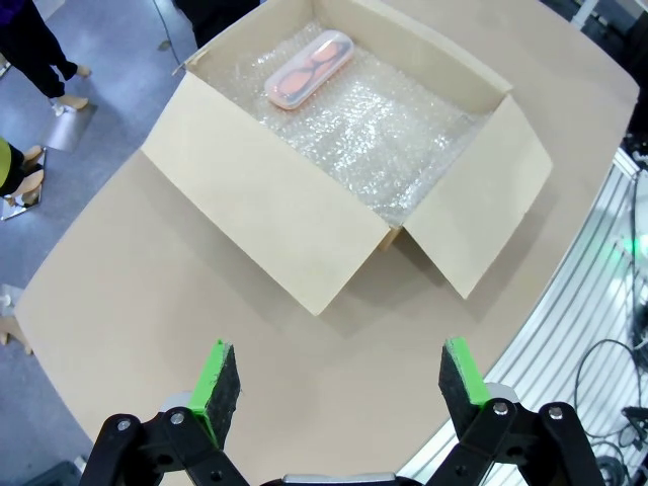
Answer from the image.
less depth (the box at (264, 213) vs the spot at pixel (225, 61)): The box at (264, 213).
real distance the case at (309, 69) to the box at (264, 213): 25.2 cm.
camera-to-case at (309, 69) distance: 50.5 cm.
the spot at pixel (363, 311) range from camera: 45.3 cm.
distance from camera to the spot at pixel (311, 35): 54.2 cm.
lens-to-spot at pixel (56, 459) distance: 127.9 cm.
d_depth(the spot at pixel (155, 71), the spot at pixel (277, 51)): 122.3 cm.
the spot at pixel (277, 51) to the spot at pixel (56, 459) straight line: 204.1 cm.
